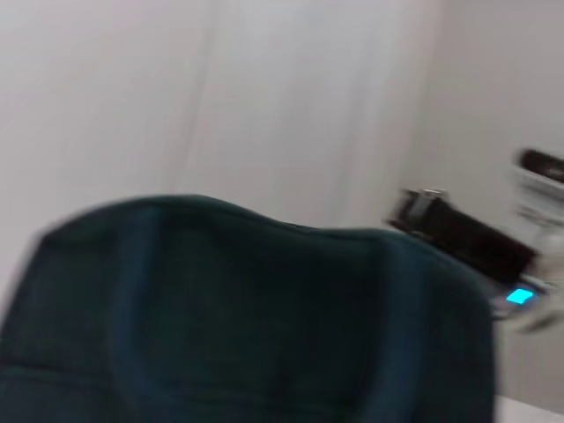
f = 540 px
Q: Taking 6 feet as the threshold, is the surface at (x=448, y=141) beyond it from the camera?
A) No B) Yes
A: A)
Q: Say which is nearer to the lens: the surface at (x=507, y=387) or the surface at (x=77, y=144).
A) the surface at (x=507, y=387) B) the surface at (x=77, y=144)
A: B)
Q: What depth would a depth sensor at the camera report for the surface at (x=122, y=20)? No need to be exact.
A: 2 feet
